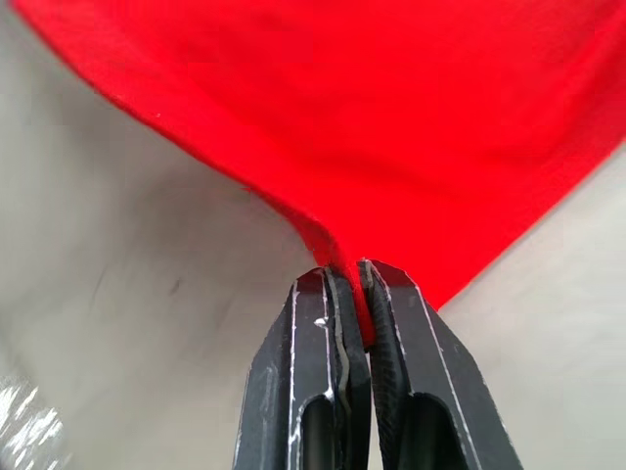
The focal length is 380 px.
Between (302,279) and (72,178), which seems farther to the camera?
(72,178)

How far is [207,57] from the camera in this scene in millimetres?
151

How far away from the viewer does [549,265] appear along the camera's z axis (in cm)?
14.8

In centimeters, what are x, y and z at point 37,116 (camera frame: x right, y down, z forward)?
(-12.6, -5.4, 17.4)

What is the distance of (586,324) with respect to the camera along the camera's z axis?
0.14 meters

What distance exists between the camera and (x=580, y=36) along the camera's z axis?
172 mm

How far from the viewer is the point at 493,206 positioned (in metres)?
0.15

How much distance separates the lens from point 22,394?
0.14 metres

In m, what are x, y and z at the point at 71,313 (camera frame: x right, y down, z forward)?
(-0.095, 0.031, 0.150)

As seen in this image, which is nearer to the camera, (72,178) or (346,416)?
(346,416)

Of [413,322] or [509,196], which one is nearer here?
[413,322]

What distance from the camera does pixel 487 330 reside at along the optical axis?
5.57 inches

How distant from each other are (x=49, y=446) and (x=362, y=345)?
0.14 metres

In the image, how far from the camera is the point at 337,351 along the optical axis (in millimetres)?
64

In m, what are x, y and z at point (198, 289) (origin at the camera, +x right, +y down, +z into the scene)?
(-0.045, 0.022, 0.151)

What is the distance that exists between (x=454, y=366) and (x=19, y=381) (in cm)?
16.1

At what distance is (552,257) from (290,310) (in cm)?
12.6

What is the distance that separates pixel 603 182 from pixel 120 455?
216mm

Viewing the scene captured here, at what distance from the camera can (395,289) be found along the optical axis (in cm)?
7.5

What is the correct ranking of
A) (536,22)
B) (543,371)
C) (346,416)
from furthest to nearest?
(536,22)
(543,371)
(346,416)

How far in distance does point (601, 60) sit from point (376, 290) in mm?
173

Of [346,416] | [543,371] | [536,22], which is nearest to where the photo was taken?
[346,416]

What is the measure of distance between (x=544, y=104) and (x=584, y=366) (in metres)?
0.11
